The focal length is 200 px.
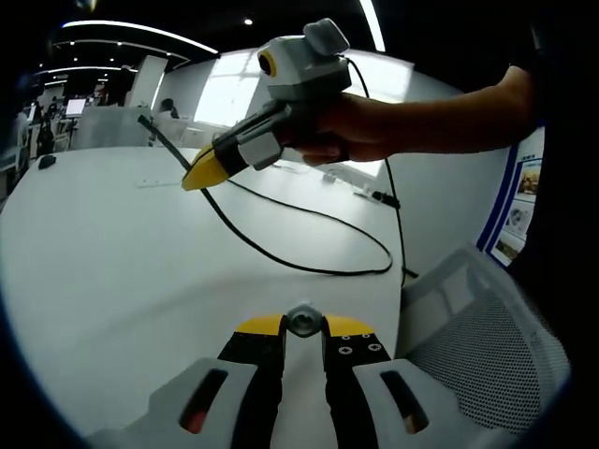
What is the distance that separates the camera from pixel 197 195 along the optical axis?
428 mm

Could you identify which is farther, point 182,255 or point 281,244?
point 281,244

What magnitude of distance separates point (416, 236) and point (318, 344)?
2.378 meters

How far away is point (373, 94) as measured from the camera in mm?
2045

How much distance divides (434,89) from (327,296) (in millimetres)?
2786

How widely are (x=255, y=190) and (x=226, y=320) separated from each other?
0.501 meters

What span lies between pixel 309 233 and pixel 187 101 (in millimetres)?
5605

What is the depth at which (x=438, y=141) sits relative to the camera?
0.537 feet

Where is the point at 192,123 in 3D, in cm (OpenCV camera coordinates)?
(-268.4, -253.3, 377.5)

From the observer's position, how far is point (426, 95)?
5.574 feet

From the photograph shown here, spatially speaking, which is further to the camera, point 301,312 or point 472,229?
point 472,229

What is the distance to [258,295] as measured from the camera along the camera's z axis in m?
0.228

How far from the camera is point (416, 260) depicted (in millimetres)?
2183

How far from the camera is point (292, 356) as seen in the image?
0.164 m

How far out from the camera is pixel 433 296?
0.288 metres

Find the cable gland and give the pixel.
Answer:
(301, 321)

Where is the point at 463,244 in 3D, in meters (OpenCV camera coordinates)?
(0.301, 0.032, 0.281)
